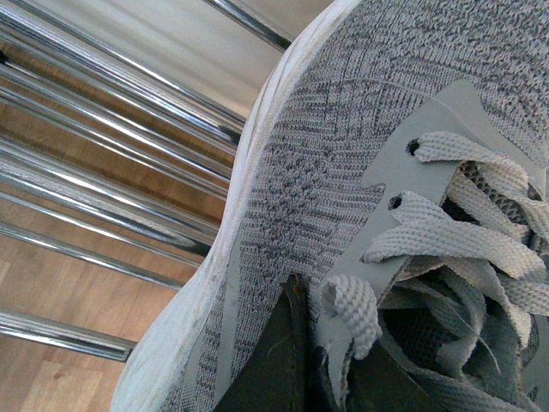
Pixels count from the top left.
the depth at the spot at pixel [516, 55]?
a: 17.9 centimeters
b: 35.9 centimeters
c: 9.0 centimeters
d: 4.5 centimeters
c

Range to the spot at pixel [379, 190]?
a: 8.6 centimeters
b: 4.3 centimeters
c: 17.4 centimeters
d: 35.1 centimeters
a

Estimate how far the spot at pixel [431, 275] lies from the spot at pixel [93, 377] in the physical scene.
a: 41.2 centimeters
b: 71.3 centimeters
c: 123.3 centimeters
b

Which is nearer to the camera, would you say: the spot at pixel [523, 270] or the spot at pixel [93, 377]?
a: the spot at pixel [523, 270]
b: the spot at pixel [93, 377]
a

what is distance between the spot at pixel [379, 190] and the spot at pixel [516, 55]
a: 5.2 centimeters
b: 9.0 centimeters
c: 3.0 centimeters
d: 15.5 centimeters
a

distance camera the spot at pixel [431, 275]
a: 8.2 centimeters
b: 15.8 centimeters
a

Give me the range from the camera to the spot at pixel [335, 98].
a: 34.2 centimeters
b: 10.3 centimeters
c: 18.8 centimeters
b

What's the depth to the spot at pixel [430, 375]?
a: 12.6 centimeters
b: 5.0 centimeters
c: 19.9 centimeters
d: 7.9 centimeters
d

